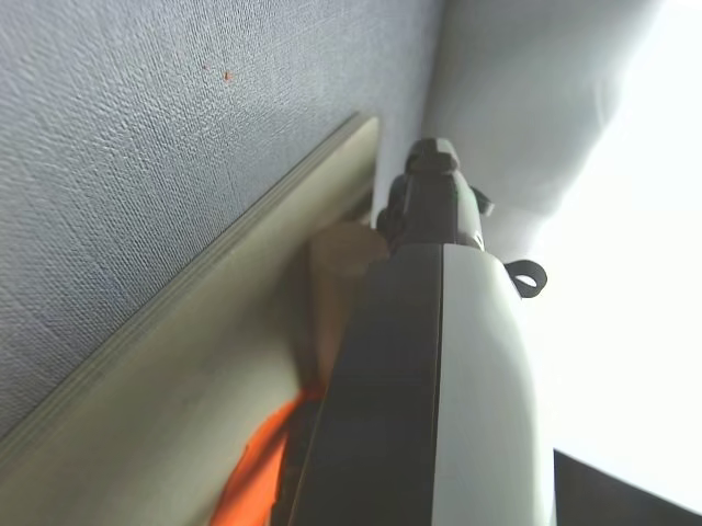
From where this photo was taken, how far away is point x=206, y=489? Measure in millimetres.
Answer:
around 120 millimeters
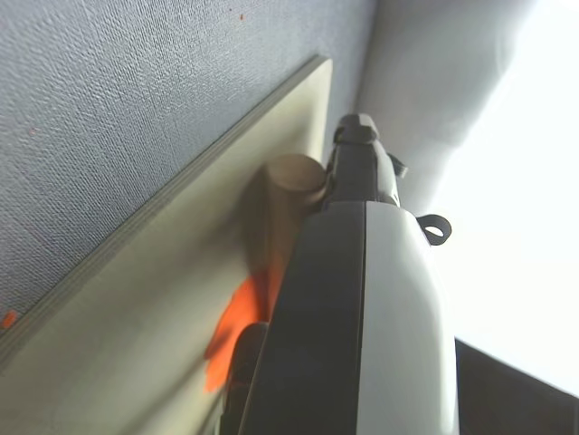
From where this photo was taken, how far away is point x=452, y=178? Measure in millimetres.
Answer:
around 285 millimeters
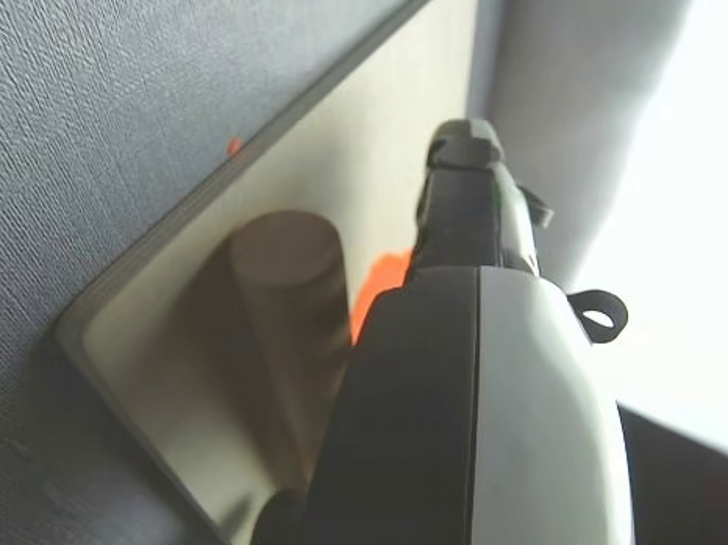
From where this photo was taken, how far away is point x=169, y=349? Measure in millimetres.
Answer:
around 113 millimeters
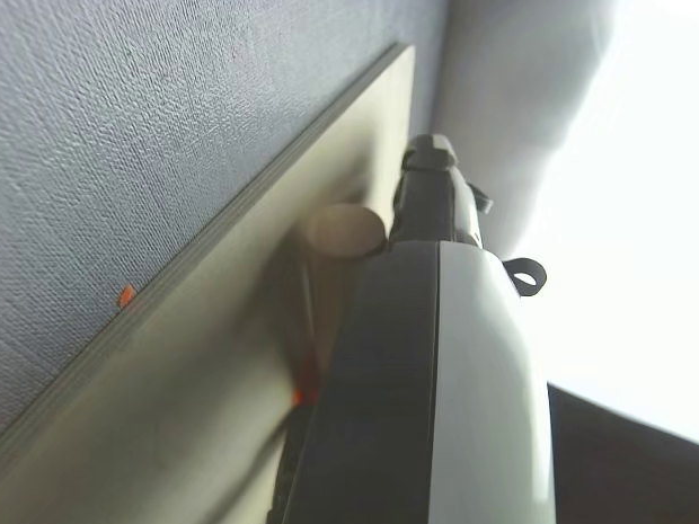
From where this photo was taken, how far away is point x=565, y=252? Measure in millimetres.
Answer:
around 335 millimeters
